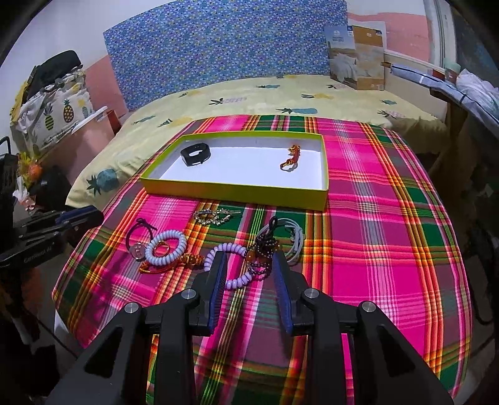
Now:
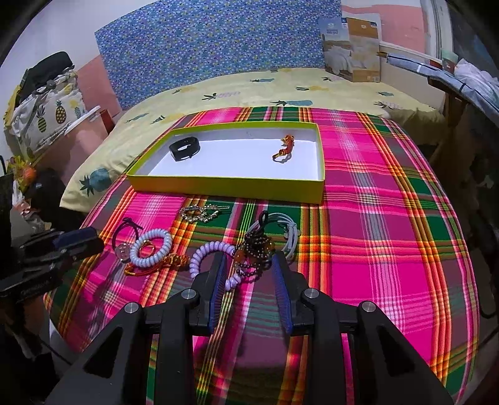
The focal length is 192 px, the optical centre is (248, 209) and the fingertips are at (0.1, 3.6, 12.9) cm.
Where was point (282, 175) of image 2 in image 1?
[289, 184]
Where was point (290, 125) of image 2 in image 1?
[296, 135]
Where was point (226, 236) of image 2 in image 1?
[238, 238]
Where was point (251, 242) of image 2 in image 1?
[262, 244]
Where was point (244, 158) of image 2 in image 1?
[253, 166]
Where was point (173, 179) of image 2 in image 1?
[186, 183]
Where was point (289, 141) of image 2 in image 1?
[296, 151]
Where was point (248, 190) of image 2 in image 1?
[258, 197]
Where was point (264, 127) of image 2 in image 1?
[272, 136]
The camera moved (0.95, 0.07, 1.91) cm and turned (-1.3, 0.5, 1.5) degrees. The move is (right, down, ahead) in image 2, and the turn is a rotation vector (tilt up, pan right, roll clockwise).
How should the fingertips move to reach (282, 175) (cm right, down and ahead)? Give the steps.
Same point in image 1: (289, 184)
Lens distortion: small
Without the rotation = (289, 184) rotated by (1.3, -0.5, -1.5) degrees = (287, 179)
Shift in x = 287 - 282 = 5 px, too small to triangulate
Depth: about 24.4 cm
Right of the camera = (x - centre x) * depth / focal length = (282 - 248) * 24.4 / 192 = 4.3 cm
Down from the camera = (y - centre y) * depth / focal length = (175 - 209) * 24.4 / 192 = -4.3 cm
Offset = (right, down, depth) - fingertips = (4.3, -4.3, 24.4) - (0.1, 3.6, 12.9) = (4.2, -7.9, 11.5) cm
Between the fingers? no
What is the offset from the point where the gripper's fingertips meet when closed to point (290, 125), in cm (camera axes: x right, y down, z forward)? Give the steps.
Same point in image 1: (296, 135)
Lens distortion: small
Without the rotation = (296, 135) rotated by (1.3, -0.5, -1.5) degrees = (293, 129)
Shift in y = 129 - 125 = 4 px, too small to triangulate
Depth: about 28.9 cm
Right of the camera: about 6.9 cm
Down from the camera: about -13.7 cm
Offset = (right, down, depth) - fingertips = (6.9, -13.7, 28.9) - (0.1, 3.6, 12.9) = (6.8, -17.3, 16.0) cm
Between the fingers? no
